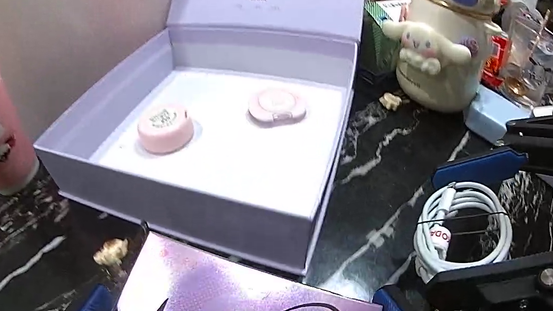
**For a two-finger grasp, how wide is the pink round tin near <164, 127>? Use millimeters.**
49 mm, roughly.

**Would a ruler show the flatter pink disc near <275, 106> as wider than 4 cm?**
Yes

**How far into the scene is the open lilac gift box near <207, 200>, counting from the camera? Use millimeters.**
The camera is 178 mm from the open lilac gift box near <207, 200>.

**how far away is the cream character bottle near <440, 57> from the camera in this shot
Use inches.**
The camera is 9.0 in from the cream character bottle near <440, 57>.

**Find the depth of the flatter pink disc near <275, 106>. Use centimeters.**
Roughly 29.2 cm.

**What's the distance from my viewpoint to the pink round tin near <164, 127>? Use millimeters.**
It's roughly 268 mm from the lens.

